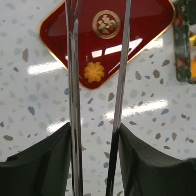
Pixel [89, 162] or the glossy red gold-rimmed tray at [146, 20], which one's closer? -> The glossy red gold-rimmed tray at [146, 20], I think.
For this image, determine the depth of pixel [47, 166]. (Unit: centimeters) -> Somewhere near 7.7 cm.
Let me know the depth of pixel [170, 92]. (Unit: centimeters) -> Close to 35.0 cm.
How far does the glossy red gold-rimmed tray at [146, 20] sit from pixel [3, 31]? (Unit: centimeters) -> Just about 29.0 cm.
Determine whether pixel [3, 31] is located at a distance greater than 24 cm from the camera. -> Yes.
